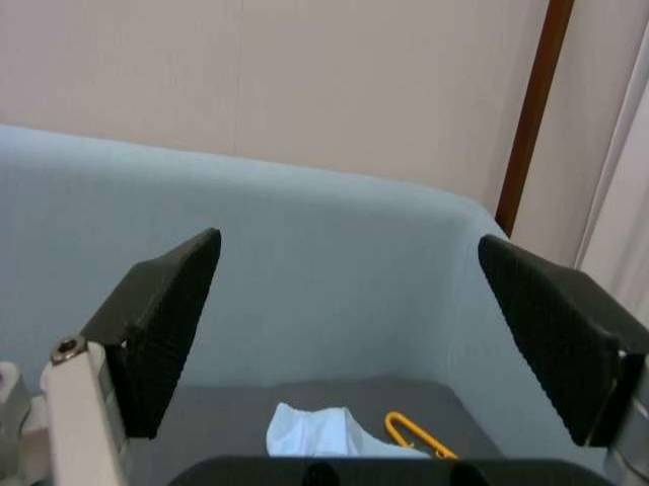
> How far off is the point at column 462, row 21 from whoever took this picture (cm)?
Approximately 84.1 centimeters.
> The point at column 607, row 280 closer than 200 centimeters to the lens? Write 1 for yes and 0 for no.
1
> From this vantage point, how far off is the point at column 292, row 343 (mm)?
Depth: 762 millimeters.
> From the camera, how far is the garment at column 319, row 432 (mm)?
554 millimeters from the camera.
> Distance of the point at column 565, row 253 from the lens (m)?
Its depth is about 1.183 meters.
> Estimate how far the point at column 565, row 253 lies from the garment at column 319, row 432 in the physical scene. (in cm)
Somewhere around 110.6 centimeters.
